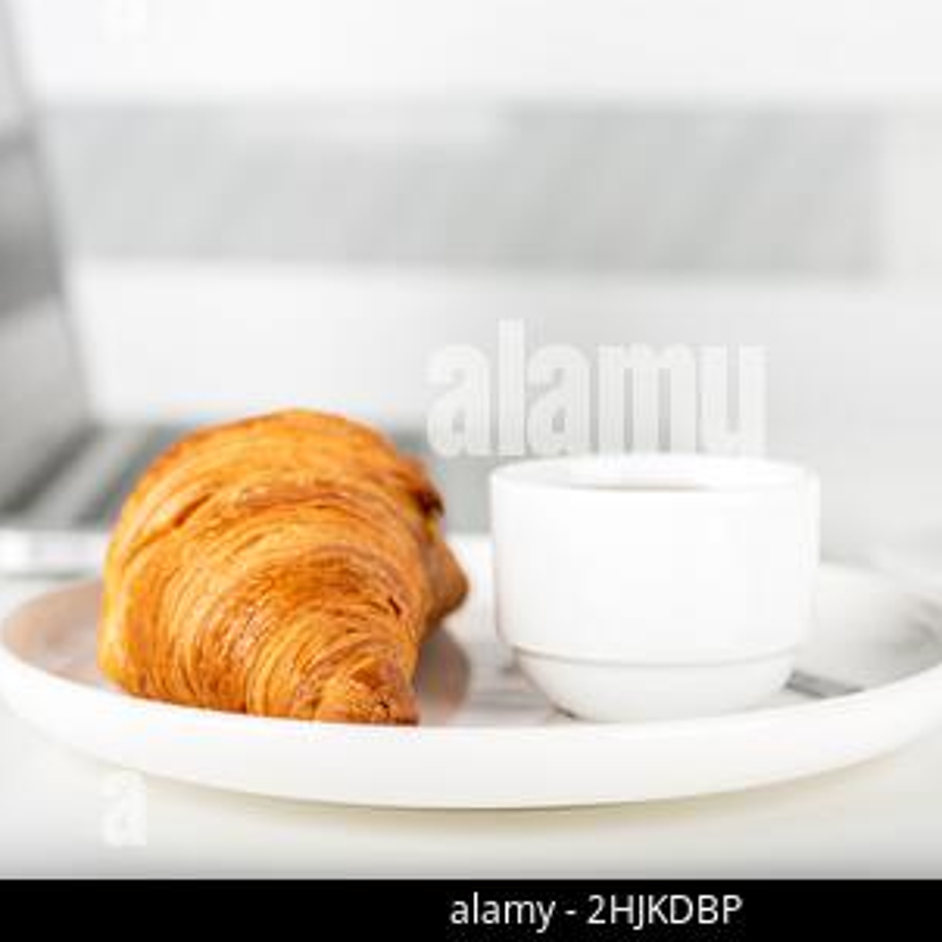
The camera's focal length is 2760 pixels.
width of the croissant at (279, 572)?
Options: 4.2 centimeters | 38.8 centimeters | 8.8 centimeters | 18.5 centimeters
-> 8.8 centimeters
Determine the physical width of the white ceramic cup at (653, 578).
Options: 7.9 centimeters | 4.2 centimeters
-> 7.9 centimeters
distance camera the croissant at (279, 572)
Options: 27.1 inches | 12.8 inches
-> 27.1 inches
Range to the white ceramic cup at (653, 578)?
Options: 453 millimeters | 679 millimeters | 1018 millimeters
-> 679 millimeters
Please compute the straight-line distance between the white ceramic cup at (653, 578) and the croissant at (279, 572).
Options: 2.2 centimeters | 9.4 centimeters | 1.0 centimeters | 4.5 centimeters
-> 9.4 centimeters
